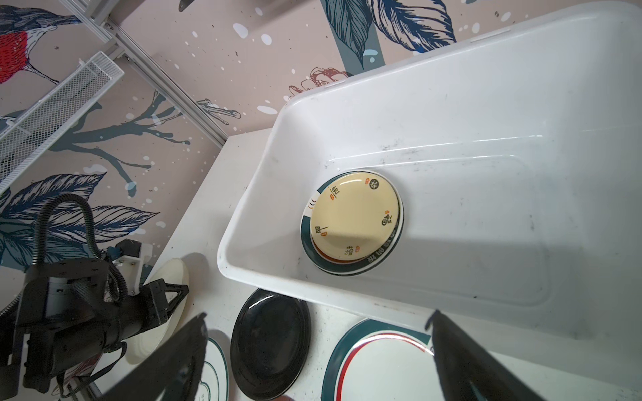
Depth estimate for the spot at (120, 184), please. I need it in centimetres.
The camera is 62 cm from the spot at (120, 184).

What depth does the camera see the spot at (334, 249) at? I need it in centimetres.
It's about 36 cm away.

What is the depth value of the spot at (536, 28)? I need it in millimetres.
I'd estimate 241 mm.

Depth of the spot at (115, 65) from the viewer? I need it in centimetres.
52 cm or so.

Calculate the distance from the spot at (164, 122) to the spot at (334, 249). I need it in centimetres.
About 69 cm, straight-line.

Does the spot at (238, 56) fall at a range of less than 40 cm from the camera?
No

